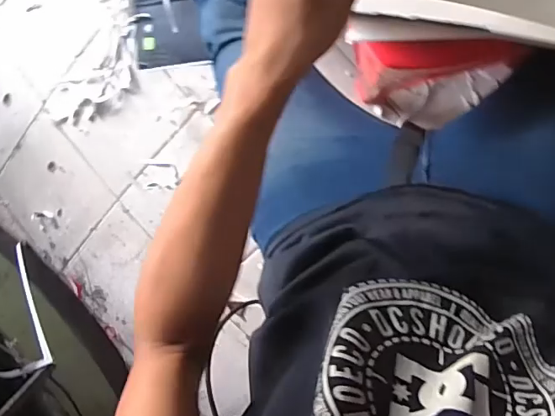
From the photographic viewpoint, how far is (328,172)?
1.762ft

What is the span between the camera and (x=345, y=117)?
0.563m

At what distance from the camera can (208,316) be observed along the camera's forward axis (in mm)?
394

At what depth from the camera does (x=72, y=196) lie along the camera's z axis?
1327 mm

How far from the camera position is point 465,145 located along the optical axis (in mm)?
479

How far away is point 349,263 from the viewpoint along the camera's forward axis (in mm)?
448

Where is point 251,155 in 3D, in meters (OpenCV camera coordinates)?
(-0.017, -0.034, 0.337)

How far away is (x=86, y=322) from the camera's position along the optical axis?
4.220ft

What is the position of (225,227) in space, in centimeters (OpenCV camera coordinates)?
(-3.6, 1.4, 35.7)

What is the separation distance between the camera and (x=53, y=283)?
1366mm

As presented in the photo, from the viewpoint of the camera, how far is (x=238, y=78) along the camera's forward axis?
1.039 ft
